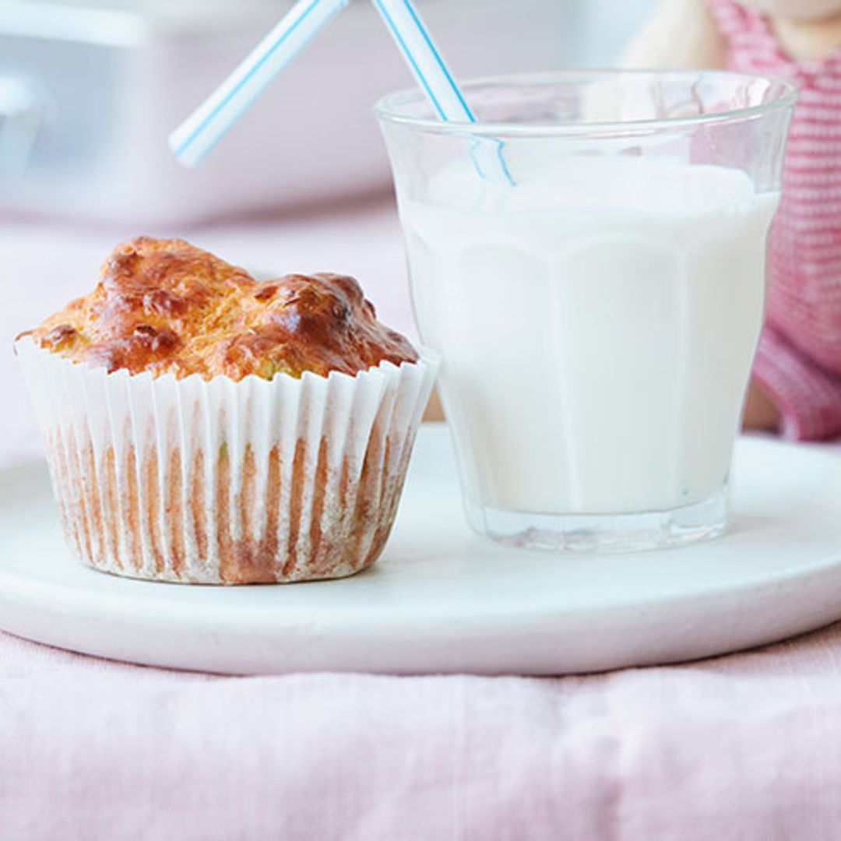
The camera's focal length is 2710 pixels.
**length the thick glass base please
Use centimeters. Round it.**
5

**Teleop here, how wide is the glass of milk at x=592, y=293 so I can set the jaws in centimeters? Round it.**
9

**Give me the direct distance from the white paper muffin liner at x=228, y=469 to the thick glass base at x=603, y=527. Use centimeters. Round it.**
7

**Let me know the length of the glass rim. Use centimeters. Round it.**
8

